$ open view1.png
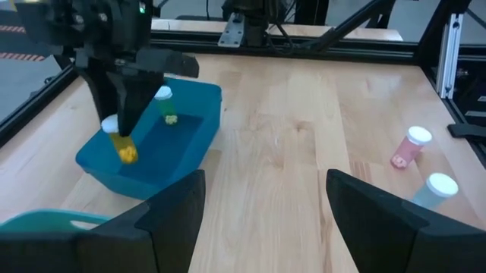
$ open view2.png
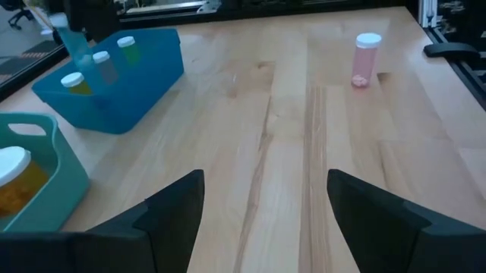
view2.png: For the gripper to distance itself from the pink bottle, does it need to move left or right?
left
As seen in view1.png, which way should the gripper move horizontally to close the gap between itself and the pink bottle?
right
